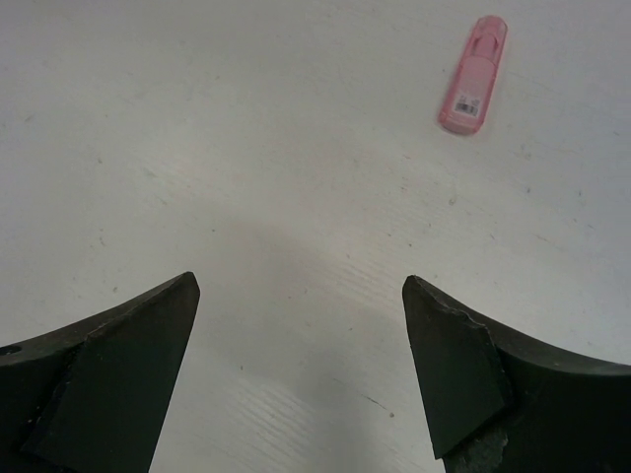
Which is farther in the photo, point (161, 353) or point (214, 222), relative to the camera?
point (214, 222)

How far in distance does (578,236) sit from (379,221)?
4.70 inches

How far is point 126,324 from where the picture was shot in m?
0.10

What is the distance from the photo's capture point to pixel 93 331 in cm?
8.9

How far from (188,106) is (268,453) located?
0.23 m

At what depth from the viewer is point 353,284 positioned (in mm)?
233

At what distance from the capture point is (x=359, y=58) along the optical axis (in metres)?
0.26

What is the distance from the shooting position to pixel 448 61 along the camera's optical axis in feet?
0.85

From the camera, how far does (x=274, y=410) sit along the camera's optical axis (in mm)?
221

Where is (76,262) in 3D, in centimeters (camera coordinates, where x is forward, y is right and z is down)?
(24.8, -15.5, 1.3)

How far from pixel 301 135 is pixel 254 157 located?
0.03 m

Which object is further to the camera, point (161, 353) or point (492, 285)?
point (492, 285)

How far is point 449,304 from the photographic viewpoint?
11.2cm

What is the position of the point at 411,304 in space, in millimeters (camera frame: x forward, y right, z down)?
(140, 35, 23)

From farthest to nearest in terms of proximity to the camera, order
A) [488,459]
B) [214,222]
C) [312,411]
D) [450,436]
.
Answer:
[214,222] → [312,411] → [450,436] → [488,459]

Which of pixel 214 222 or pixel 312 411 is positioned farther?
pixel 214 222

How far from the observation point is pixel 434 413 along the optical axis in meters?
0.11

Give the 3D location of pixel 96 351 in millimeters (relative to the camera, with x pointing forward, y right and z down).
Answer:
(82, -47, 23)

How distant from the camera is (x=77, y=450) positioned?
7.7 cm

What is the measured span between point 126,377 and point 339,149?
0.634 feet

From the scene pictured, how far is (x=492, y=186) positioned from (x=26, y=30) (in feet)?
1.17

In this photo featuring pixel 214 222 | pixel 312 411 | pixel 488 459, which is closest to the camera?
pixel 488 459

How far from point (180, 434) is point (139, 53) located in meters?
0.26
